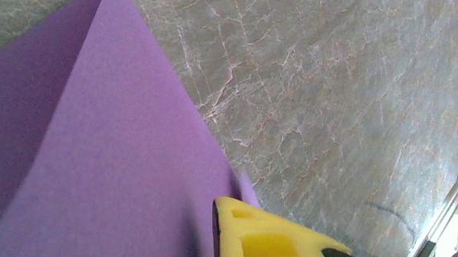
Up or down, in the image from the gripper's camera, to point the fingers at the purple paper sheet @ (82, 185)?
Answer: Up
Give me the side offset to the purple paper sheet, measured from the fingertips.
Answer: Left: 28 mm
